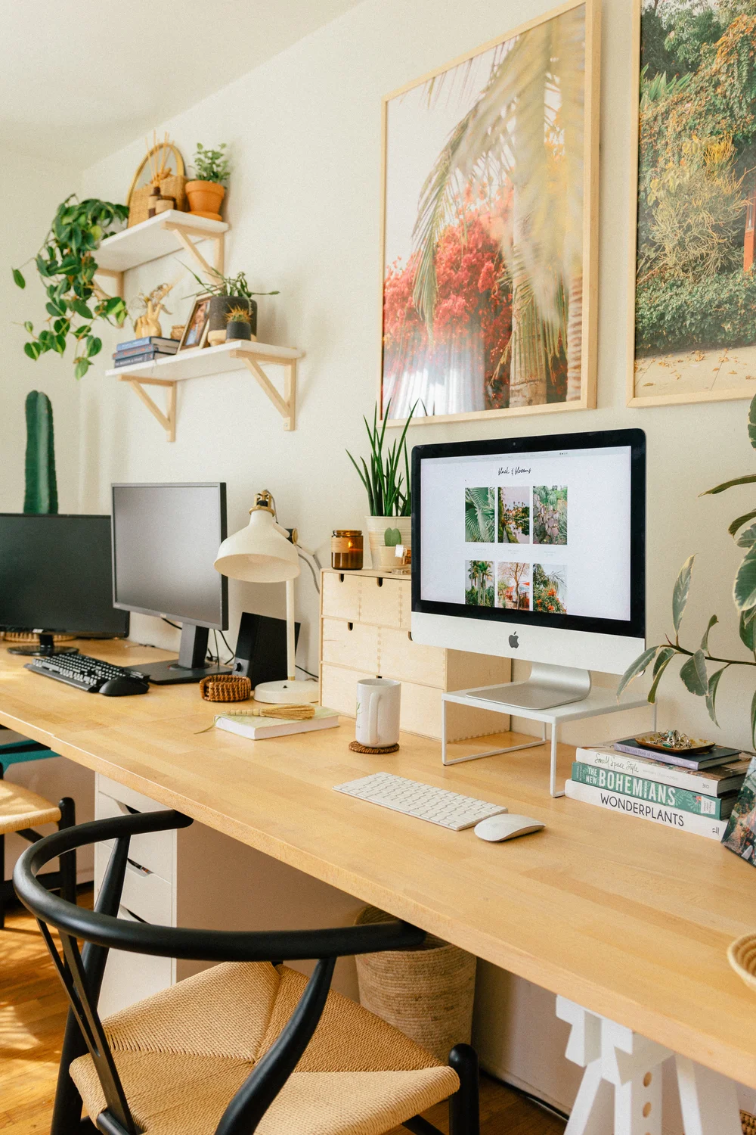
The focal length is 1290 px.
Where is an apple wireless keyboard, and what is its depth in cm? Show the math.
Pixel: (420, 800)
Edge pixels: (337, 785), (502, 812)
Span in pixels = sqrt((502 - 337)^2 + (812 - 785)^2) = 167 px
Physical span: about 24.2 cm
Depth = focal length * physical span / span in pixels = 1290 * 24.2 / 167 = 186.9 cm
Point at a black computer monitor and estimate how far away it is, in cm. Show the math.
Pixel: (171, 567)
Edge pixels: (160, 486), (190, 681)
Span in pixels = sqrt((190 - 160)^2 + (681 - 486)^2) = 197 px
Physical span: about 44.4 cm
Depth = focal length * physical span / span in pixels = 1290 * 44.4 / 197 = 290.7 cm
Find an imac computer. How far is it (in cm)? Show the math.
Pixel: (534, 556)
Edge pixels: (513, 438), (556, 704)
Span in pixels = sqrt((556 - 513)^2 + (704 - 438)^2) = 269 px
Physical span: about 42.2 cm
Depth = focal length * physical span / span in pixels = 1290 * 42.2 / 269 = 202.4 cm
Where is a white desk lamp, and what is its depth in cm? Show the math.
Pixel: (269, 567)
Edge pixels: (258, 494), (292, 703)
Span in pixels = sqrt((292 - 258)^2 + (703 - 494)^2) = 212 px
Physical span: about 41.5 cm
Depth = focal length * physical span / span in pixels = 1290 * 41.5 / 212 = 252.5 cm
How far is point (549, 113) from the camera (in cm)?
223.2
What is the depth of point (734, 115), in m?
1.969
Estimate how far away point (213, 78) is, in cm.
308.5
